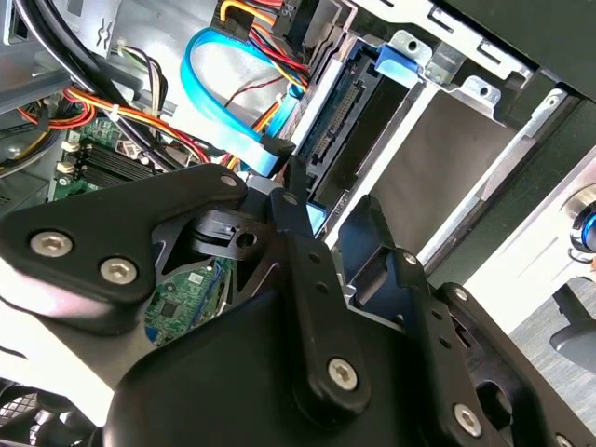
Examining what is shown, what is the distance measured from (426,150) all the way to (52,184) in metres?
0.32

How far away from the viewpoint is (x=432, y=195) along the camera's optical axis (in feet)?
0.75

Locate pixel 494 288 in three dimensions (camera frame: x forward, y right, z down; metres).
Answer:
(0.410, 0.222, 0.075)

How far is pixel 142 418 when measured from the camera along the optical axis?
0.05m

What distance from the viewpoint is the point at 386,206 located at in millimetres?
285

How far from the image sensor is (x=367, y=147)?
0.541 ft

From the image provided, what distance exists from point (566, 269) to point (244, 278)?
0.42 meters

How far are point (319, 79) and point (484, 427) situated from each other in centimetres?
14.2

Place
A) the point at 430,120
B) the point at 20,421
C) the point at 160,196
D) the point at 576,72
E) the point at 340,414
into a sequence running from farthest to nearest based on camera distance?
the point at 20,421, the point at 430,120, the point at 576,72, the point at 160,196, the point at 340,414

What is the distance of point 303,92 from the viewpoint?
20.5 cm

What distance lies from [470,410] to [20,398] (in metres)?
0.37

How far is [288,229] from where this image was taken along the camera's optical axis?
102 millimetres

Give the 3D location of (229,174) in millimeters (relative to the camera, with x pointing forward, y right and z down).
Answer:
(114, -21, -14)

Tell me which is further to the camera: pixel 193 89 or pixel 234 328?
pixel 193 89

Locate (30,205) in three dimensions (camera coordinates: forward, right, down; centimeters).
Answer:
(30.7, -22.5, -1.4)

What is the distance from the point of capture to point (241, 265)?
0.11 meters

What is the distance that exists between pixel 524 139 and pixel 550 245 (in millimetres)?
295

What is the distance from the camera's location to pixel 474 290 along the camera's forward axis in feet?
1.35

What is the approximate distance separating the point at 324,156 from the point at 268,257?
0.258 ft

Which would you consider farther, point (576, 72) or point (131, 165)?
point (131, 165)

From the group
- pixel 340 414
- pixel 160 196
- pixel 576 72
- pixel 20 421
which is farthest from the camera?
pixel 20 421

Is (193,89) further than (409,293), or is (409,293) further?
(193,89)

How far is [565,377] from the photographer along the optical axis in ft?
6.03
